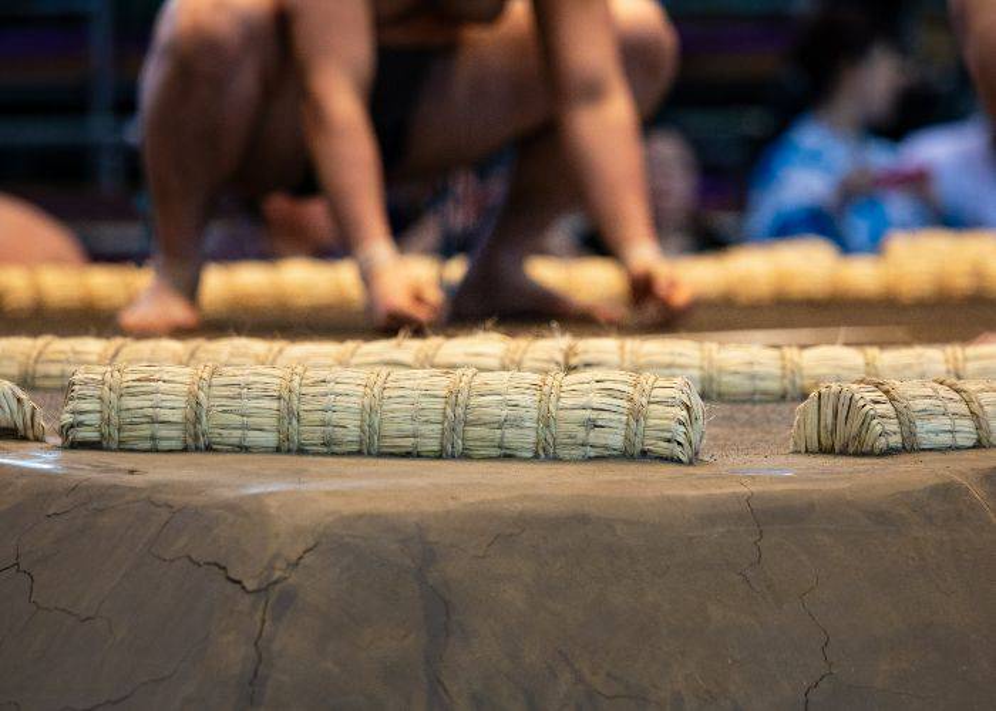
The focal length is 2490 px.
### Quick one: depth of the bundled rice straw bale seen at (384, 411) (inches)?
Somewhere near 107.8in.

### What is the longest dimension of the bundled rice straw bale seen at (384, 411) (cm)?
Probably 69.7cm.

